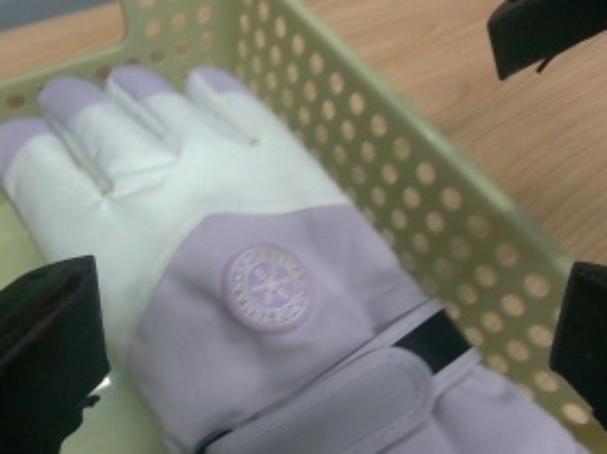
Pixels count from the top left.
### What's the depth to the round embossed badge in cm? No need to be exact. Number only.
16

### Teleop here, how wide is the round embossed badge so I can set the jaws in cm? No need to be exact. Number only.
3

